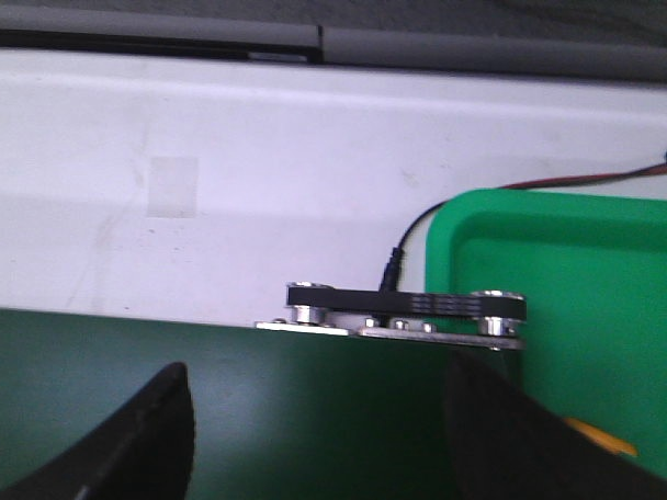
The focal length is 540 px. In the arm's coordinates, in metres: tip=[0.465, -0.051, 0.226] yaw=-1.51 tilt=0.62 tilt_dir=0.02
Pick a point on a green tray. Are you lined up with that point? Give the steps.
Green tray: pixel (585, 257)
Spot straight below the gripper: (315, 396)
Offset right in the image ~ 0.161 m
Offset up in the image ~ 0.077 m
Image right, in the arm's axes = (cos(yaw), sin(yaw)) = (cos(-1.51), sin(-1.51)) = (0.061, -0.998)
Image up, in the arm's axes = (-sin(yaw), cos(yaw)) = (0.998, 0.061)
Move = offset right * image right + offset up * image up = 0.161 * (0.061, -0.998) + 0.077 * (0.998, 0.061) = (0.087, -0.156) m
New position = tip + move = (0.465, -0.051) + (0.087, -0.156) = (0.552, -0.207) m
Distance to move = sqrt(0.087**2 + (-0.156)**2) = 0.179 m
Lined up (within 0.02 m)? 0.179 >= 0.02, so no
